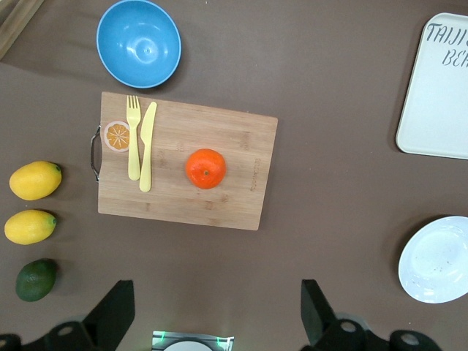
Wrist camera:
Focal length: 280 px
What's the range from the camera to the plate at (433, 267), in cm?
67.4 centimetres

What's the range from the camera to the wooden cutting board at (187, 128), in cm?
53.7 centimetres

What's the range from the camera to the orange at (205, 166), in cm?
50.2 centimetres

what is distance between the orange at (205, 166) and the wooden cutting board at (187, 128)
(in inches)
3.5 inches

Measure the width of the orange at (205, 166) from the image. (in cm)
7.1 centimetres

